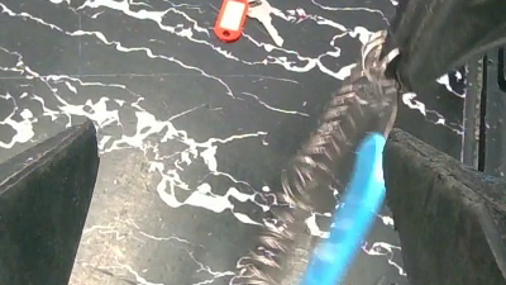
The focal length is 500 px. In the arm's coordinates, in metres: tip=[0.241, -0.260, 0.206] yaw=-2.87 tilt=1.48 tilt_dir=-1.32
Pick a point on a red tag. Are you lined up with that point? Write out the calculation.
Red tag: at (230, 20)
Spot straight below the gripper: (171, 278)
Offset right in the picture ≈ 0.032 m
Offset up in the picture ≈ 0.206 m
Picture right, in the arm's axes = (cos(yaw), sin(yaw)) = (cos(-2.87), sin(-2.87)) = (-0.963, -0.268)
Picture up, in the arm's axes = (-sin(yaw), cos(yaw)) = (0.268, -0.963)
Move = offset right · picture right + offset up · picture up = 0.032 · (-0.963, -0.268) + 0.206 · (0.268, -0.963) = (0.024, -0.207) m
Target = tip + move = (0.241, -0.260) + (0.024, -0.207) = (0.265, -0.467) m
Distance to move = √(0.024² + (-0.207)²) = 0.208 m
Lined up (within 0.02 m)? 0.208 ≥ 0.02, so no
